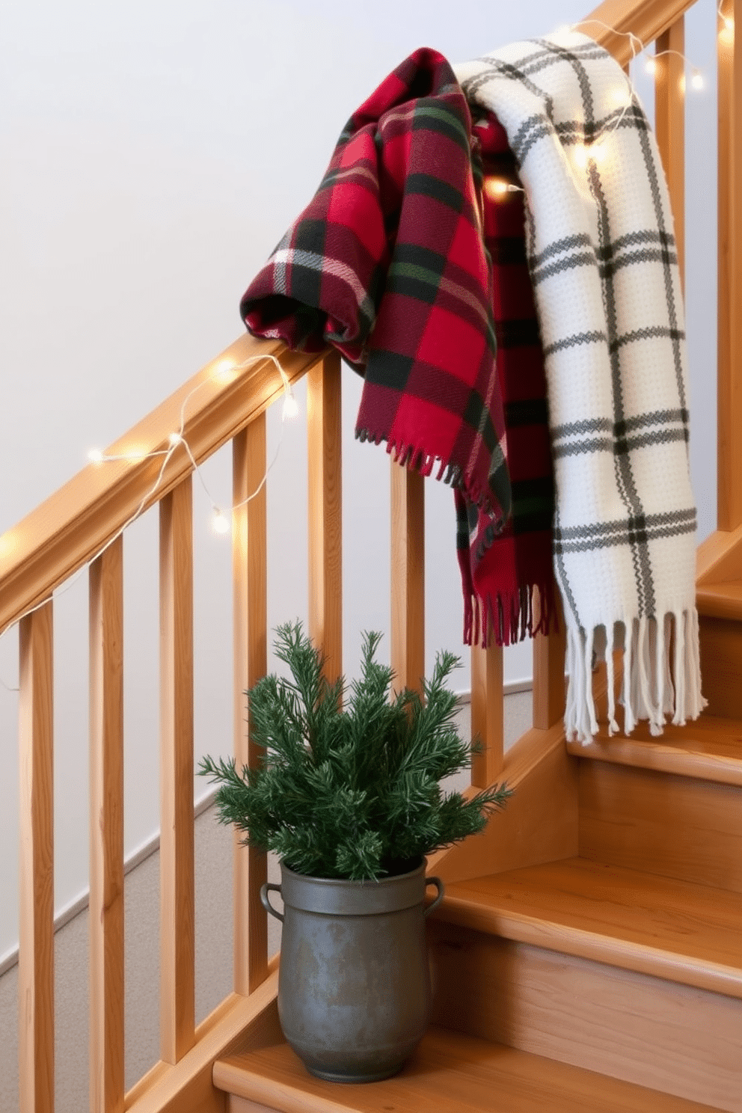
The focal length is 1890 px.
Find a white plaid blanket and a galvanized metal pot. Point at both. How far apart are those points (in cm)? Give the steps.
White plaid blanket: at (605, 372), depth ≈ 242.5 cm
Galvanized metal pot: at (354, 971), depth ≈ 224.6 cm
Offset across the image ≈ 79.8 cm
Depth offset = 242.5 − 224.6 = 17.9 cm
Straight-line distance = √(offset across the image² + depth offset²) = √(79.8² + 17.9²) = 81.8 cm
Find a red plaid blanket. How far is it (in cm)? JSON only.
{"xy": [527, 428], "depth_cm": 248.6}
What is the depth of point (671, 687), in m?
2.499
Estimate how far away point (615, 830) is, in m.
2.622
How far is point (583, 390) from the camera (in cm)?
241.7
